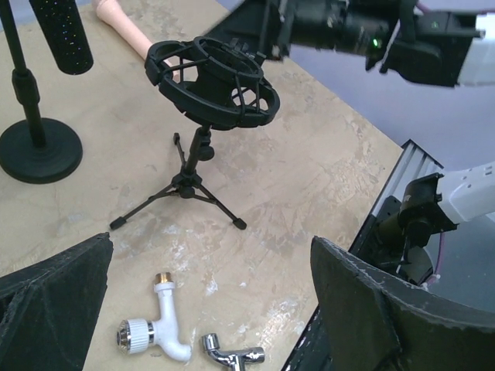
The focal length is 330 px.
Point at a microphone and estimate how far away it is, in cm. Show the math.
Position in the image: (73, 62)
Opposite edges: (46, 41), (82, 26)
Apparent size = √((82 − 46)² + (41 − 26)²) = 39 px
True size ≈ 3.8 cm
Distance = focal length × true size / apparent size = 330 × 3.8 / 39 = 32.2 cm
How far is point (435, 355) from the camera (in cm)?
6.1
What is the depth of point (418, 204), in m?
0.50
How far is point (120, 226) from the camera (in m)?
0.46
